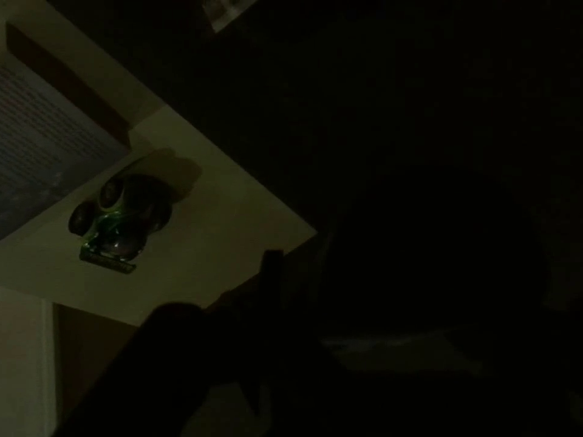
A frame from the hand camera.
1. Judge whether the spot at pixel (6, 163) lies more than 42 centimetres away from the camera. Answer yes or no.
No
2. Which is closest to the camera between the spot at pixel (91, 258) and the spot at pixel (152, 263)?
The spot at pixel (91, 258)
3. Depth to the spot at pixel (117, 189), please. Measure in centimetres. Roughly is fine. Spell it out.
Thirty-seven centimetres
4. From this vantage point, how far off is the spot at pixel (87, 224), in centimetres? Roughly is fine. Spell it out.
Thirty-eight centimetres
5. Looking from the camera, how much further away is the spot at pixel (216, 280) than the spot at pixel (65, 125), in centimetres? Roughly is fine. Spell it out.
Twenty-five centimetres
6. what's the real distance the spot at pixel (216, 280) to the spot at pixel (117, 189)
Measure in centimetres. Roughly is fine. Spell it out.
Twenty-one centimetres
